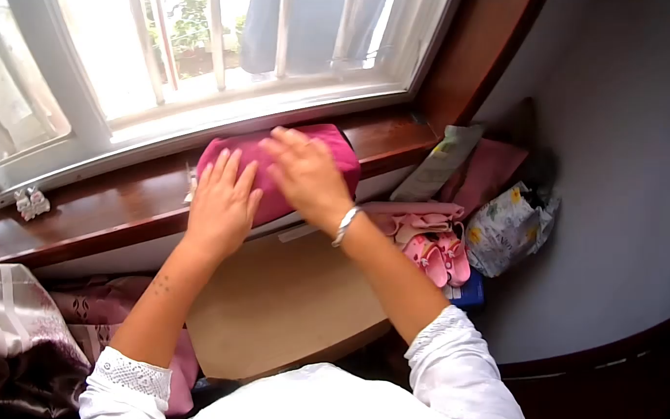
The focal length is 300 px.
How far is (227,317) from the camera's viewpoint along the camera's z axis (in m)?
0.513

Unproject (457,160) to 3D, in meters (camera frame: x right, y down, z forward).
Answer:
(0.287, -0.104, 0.648)

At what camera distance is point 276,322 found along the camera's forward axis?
20.84 inches

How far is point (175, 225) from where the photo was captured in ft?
1.347

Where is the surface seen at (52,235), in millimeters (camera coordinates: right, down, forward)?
(-493, 64, 357)

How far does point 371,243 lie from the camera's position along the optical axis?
38.1 cm

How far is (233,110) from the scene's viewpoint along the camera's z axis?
481 millimetres

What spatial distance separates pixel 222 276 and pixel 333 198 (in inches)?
11.96

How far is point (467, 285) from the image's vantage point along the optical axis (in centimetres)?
73.9

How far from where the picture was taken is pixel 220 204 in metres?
0.365

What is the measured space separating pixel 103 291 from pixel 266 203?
39.0 centimetres

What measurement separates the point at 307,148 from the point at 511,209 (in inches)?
20.24

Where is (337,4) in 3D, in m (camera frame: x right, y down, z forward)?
(0.026, -0.435, 0.542)

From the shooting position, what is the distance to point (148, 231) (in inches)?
15.29

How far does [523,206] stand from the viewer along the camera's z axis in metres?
0.596

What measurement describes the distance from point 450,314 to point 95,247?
510 mm

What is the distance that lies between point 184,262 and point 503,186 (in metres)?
0.746
